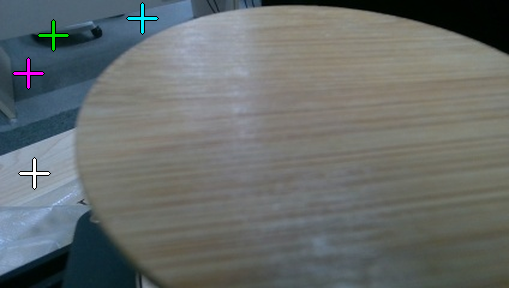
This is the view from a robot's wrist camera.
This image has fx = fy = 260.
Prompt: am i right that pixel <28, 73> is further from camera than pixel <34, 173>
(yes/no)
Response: yes

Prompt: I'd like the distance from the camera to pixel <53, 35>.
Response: 1.6 m

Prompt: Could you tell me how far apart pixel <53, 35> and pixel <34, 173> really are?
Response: 1.8 m

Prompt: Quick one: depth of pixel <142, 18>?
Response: 1.9 m

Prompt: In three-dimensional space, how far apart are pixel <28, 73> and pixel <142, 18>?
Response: 0.8 m

